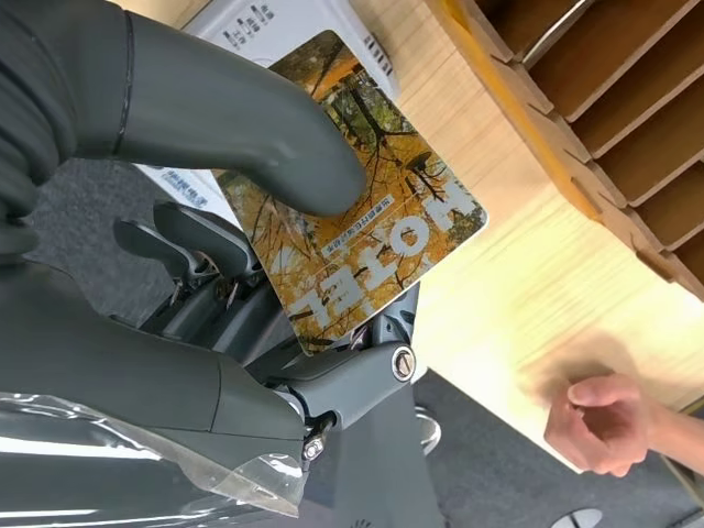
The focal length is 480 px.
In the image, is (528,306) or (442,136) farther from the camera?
(528,306)

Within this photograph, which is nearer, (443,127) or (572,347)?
(443,127)

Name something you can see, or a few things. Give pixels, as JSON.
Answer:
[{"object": "hotel card", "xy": [376, 220]}]

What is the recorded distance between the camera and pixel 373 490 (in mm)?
1063

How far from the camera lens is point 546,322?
15.07 inches

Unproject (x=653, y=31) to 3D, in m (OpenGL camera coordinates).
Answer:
(0.112, 0.086, -0.174)

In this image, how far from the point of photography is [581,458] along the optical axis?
0.38 m

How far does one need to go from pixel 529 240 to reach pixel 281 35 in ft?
0.71

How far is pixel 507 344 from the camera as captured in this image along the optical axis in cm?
38.9

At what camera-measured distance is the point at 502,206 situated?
1.030 feet

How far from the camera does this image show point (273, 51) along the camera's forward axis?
217 mm

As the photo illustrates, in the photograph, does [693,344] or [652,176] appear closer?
[652,176]

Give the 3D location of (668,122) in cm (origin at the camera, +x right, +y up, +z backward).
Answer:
(13.3, 5.9, -19.6)

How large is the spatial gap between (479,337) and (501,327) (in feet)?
0.06

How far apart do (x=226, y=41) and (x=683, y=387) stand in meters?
0.53

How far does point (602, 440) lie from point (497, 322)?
0.14 m

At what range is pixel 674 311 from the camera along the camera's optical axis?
40.6 centimetres

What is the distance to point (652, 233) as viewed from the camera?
199 mm
